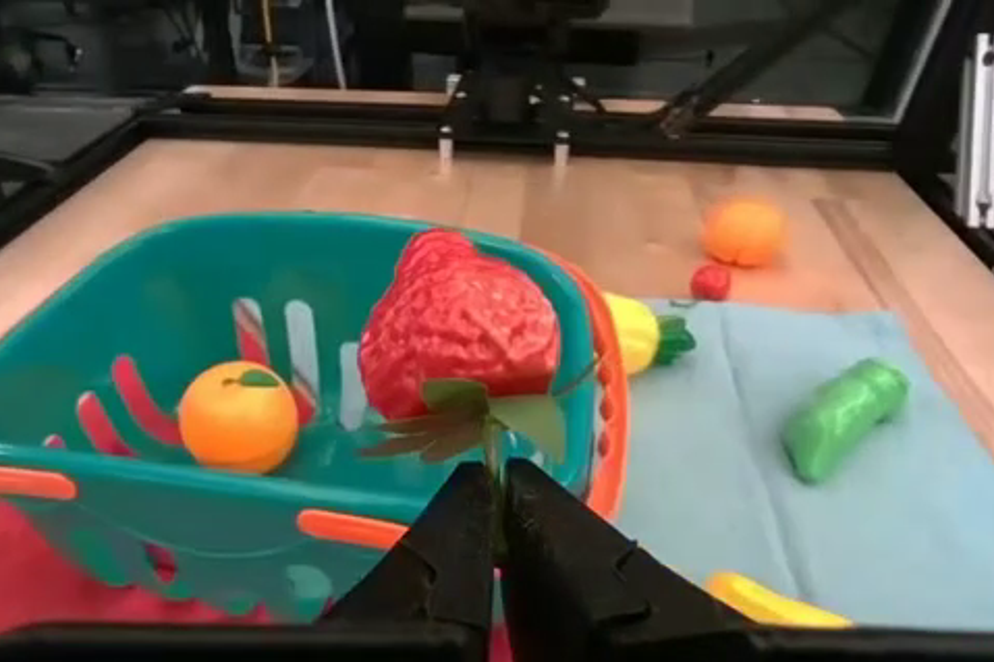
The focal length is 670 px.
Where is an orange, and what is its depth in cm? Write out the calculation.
Position in the image: (235, 407)
Edges: (179, 417), (297, 417)
Apparent size = 297 - 179 = 118 px
Actual size: about 5.1 cm
Depth = focal length * actual size / apparent size = 670 * 5.1 / 118 = 29.0 cm
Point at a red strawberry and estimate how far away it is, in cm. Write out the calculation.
Position in the image: (461, 324)
Edges: (364, 333), (546, 300)
Apparent size = sqrt((546 - 364)^2 + (333 - 300)^2) = 185 px
Actual size: about 3.2 cm
Depth = focal length * actual size / apparent size = 670 * 3.2 / 185 = 11.6 cm
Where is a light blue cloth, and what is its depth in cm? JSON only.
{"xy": [914, 546], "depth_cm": 28.1}
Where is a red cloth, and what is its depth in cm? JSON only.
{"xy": [5, 588], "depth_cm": 27.0}
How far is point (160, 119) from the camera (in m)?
0.68
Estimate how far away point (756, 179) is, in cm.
58.7
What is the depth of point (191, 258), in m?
0.32
